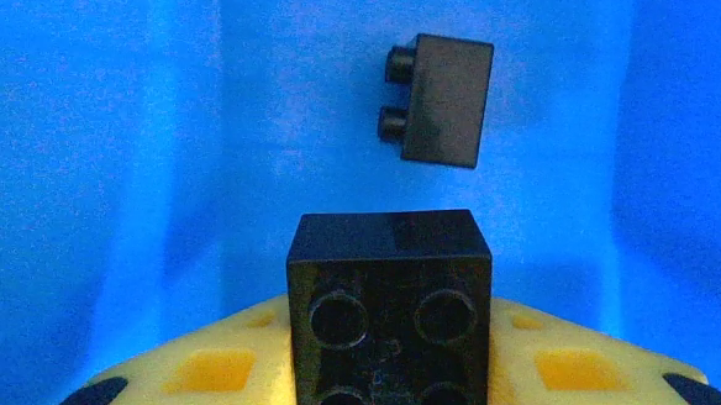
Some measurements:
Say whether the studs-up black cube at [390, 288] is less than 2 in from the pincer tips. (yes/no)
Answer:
yes
